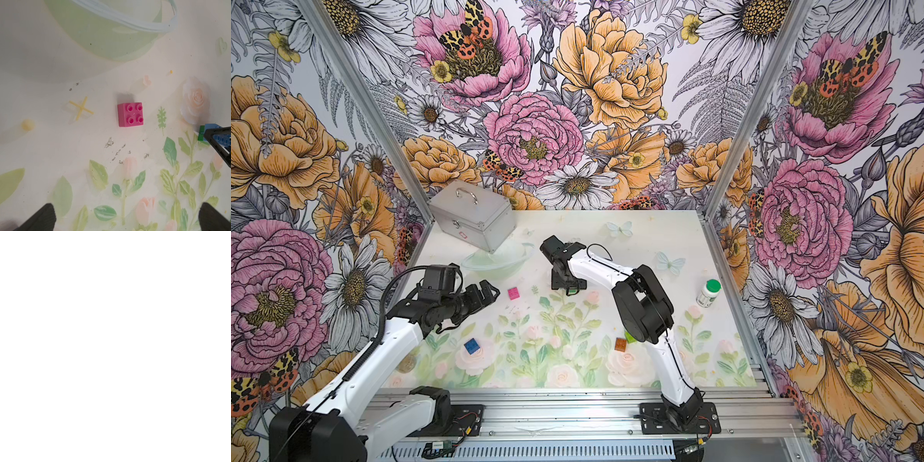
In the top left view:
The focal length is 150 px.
| wrist-cam TCP alignment to the pink brick at pixel (130, 114) | 0.3cm right, 0.9cm up |
| approach-axis distance from fingertips to the pink brick at pixel (130, 114) | 13.3cm |
